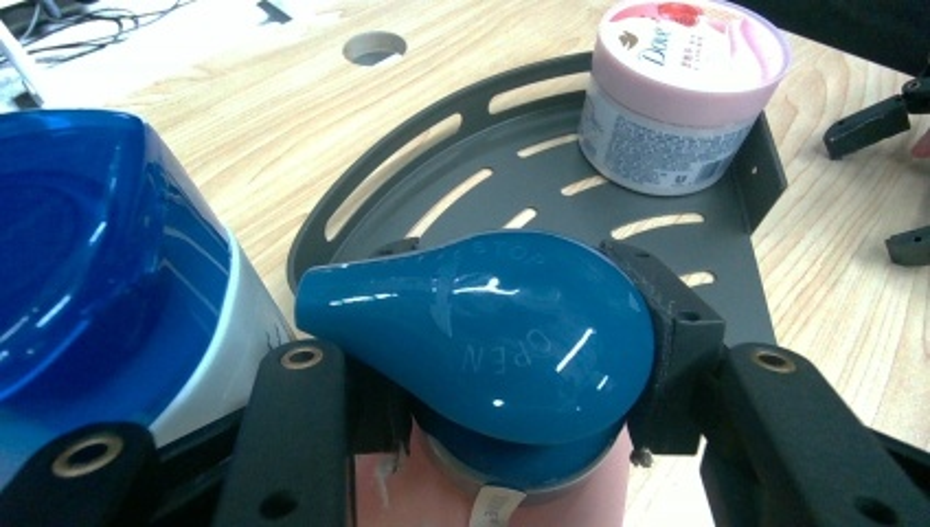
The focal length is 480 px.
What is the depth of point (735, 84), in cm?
22.3
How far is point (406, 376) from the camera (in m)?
0.072
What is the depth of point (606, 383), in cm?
6.8
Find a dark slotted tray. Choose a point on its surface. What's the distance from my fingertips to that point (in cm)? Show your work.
Where the fingertips would meet: at (505, 295), depth ~ 11.4 cm
Dark slotted tray: at (450, 161), depth ~ 29.1 cm
Ahead = object depth - fingertip depth = 29.1 - 11.4 = 17.7 cm
Right of the fingertips ~ -1.8 cm
Down from the fingertips ~ -7.0 cm
Total distance = sqrt(ahead**2 + right**2 + down**2) = sqrt(17.7**2 + (-1.8)**2 + (-7.0)**2) = 19.1 cm
